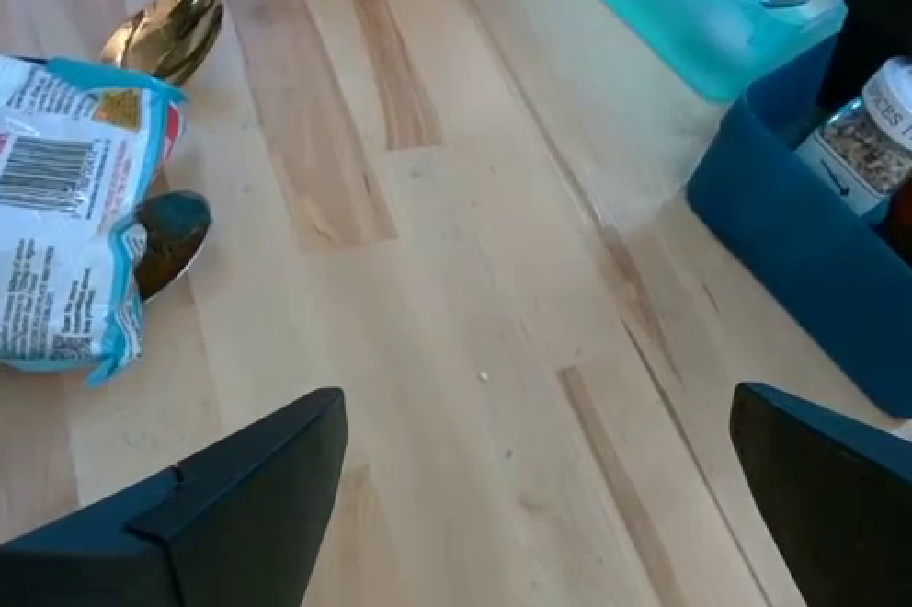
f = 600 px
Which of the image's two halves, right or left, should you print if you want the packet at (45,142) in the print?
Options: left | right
left
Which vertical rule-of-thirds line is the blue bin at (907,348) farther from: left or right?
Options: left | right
left
